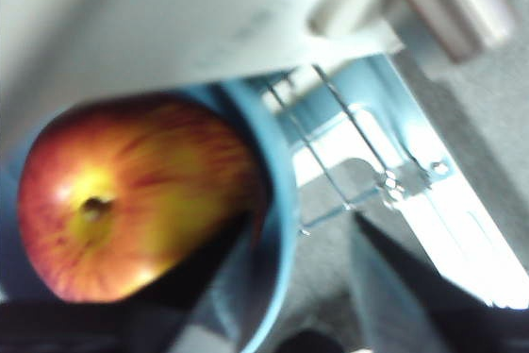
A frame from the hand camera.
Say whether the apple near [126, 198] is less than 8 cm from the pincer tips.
Yes
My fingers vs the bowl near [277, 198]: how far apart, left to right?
0.8 cm to the left
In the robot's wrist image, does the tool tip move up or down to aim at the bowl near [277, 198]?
Up
